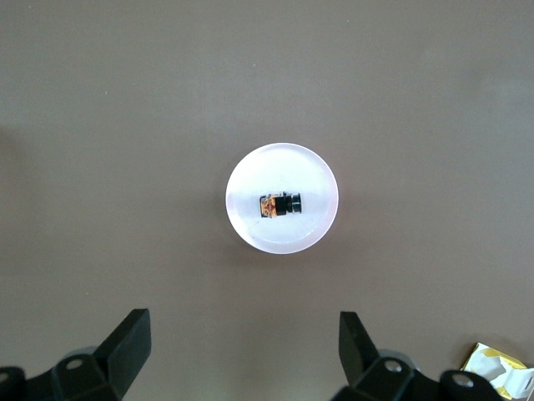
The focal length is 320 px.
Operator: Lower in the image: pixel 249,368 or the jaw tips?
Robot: pixel 249,368
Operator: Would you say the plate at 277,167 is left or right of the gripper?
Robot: right
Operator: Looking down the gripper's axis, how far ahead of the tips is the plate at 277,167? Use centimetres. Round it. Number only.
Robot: 38
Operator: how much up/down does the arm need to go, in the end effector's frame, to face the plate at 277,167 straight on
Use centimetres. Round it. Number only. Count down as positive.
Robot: -7
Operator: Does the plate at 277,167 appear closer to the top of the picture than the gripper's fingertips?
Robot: yes
